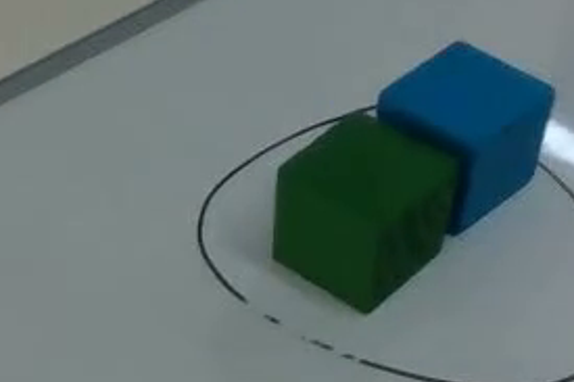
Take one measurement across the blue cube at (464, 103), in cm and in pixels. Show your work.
Actual size ≈ 6.5 cm
Edge pixels: (435, 58), (520, 189)
Apparent size = √((520 - 435)² + (189 - 58)²) = 156 px
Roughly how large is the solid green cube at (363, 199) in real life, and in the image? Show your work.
Actual size ≈ 6.6 cm
Edge pixels: (321, 286), (398, 131)
Apparent size = √((398 - 321)² + (286 - 131)²) = 173 px
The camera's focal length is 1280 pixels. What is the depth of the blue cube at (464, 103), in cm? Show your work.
Distance = focal length · actual size / apparent size = 1280 · 6.5 / 156 = 53.3 cm
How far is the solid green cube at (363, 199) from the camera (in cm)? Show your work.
Distance = focal length · actual size / apparent size = 1280 · 6.6 / 173 = 48.8 cm
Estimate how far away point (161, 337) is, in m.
0.509
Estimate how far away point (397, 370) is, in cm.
48.8
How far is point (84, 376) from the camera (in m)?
0.499
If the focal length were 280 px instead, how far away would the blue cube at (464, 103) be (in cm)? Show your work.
Distance = focal length · actual size / apparent size = 280 · 6.5 / 156 = 11.7 cm
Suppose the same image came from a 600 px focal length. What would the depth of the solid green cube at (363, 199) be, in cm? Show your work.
Distance = focal length · actual size / apparent size = 600 · 6.6 / 173 = 22.9 cm
